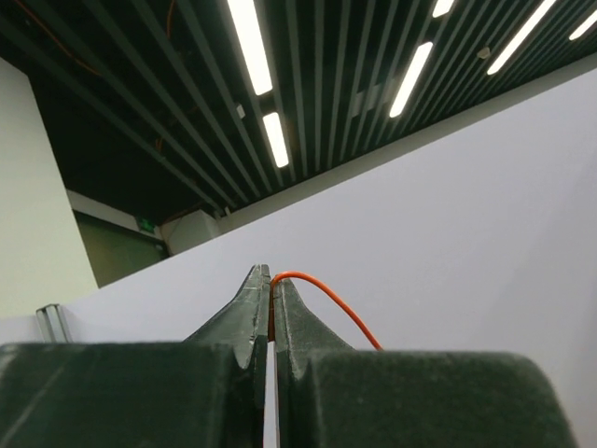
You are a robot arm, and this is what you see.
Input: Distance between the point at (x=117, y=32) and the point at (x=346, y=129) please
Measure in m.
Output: 2.424
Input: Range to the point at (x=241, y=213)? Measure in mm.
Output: 4404
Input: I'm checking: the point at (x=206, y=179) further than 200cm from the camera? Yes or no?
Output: yes
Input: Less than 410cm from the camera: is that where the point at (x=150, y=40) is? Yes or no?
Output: yes
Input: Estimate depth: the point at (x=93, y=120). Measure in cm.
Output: 222.8
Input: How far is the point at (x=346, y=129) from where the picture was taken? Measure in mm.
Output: 3730
